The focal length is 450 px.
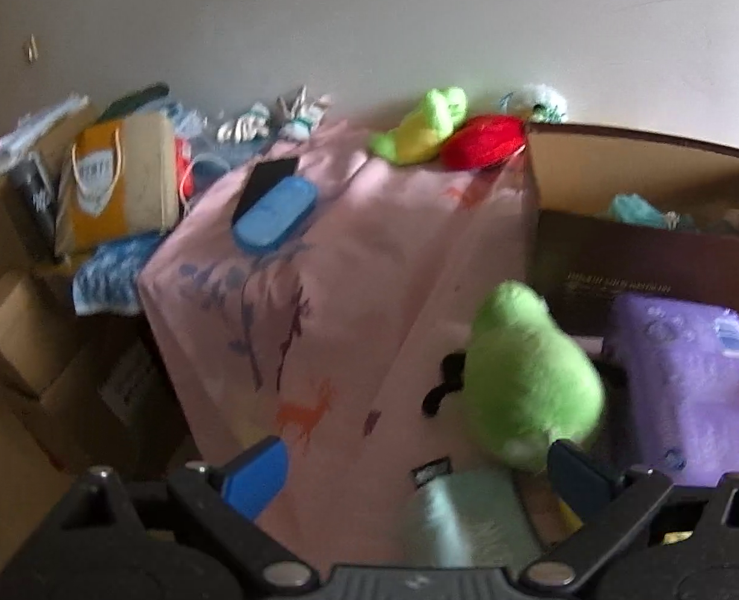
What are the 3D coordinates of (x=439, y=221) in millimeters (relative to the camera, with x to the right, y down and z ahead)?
(82, -94, 526)

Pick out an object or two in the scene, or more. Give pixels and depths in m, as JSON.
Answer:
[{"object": "blue case", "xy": [274, 213], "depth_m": 0.536}, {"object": "red toy", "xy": [484, 141], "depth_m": 0.595}, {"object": "purple soft pack", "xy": [702, 379], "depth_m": 0.195}, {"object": "yellow-green toy", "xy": [419, 126], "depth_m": 0.623}, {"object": "brown cardboard box", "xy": [702, 270], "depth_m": 0.244}, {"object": "green plush", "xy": [527, 368], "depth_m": 0.216}]

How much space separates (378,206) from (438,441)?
35.8 cm

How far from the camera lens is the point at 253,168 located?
0.69m

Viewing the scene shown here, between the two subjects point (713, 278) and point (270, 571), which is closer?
point (270, 571)

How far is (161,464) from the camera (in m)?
1.18

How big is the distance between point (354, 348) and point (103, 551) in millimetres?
343

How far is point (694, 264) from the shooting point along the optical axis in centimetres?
24.4

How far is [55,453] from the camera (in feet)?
3.76

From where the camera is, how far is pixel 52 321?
0.85m

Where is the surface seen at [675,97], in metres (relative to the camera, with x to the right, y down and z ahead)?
(0.489, -0.352, 0.560)

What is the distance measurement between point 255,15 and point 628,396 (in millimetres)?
907

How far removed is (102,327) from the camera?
3.336 ft

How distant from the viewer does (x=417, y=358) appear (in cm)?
34.0

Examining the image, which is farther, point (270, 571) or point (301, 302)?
point (301, 302)

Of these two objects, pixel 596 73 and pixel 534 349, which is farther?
pixel 596 73

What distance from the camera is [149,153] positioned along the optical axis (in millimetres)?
612

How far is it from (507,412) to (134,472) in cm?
122.4
